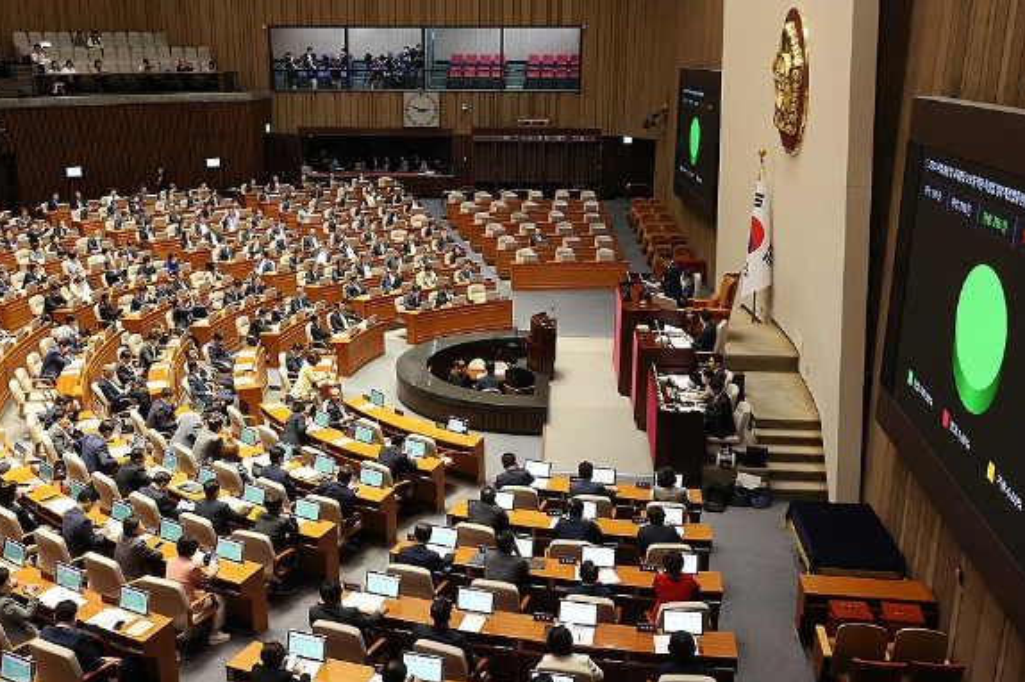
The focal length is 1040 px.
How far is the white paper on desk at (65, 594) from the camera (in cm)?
846.1
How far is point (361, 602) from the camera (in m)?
8.570
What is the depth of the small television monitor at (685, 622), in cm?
814.1
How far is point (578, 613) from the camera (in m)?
8.250
